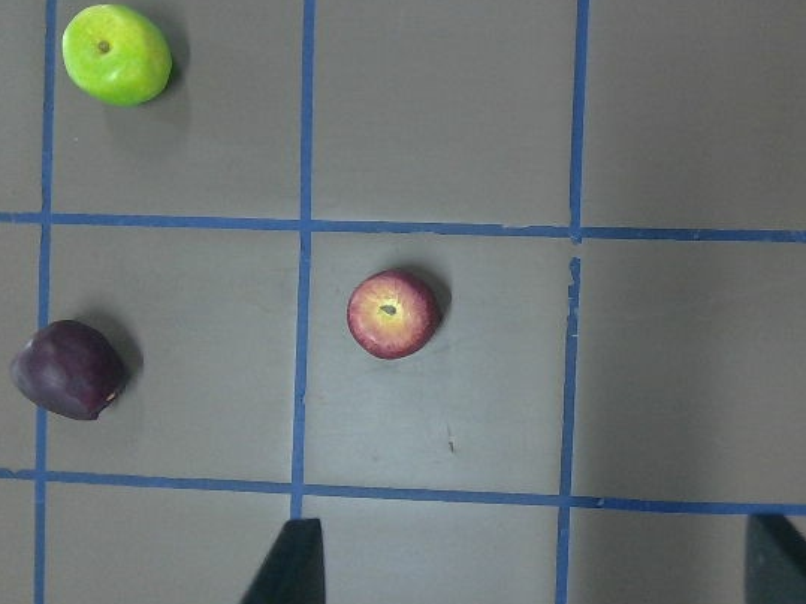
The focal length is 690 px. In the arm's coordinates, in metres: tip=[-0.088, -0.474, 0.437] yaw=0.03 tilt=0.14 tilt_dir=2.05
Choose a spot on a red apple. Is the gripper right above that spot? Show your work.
Red apple: at (394, 316)
Where the gripper would land: (526, 351)
Error right in the picture ~ -0.105 m
Error up in the picture ~ 0.036 m
Picture right, in the arm's axes = (cos(yaw), sin(yaw)) = (cos(0.03), sin(0.03)) = (1.000, 0.030)
Picture up, in the arm's axes = (-sin(yaw), cos(yaw)) = (-0.030, 1.000)
Move = error right * picture right + error up * picture up = -0.105 * (1.000, 0.030) + 0.036 * (-0.030, 1.000) = (-0.106, 0.033) m
Target = tip + move = (-0.088, -0.474) + (-0.106, 0.033) = (-0.194, -0.441) m
Length of the move = sqrt((-0.106)**2 + 0.033**2) = 0.111 m
Lined up (within 0.02 m)? 0.111 >= 0.02, so no
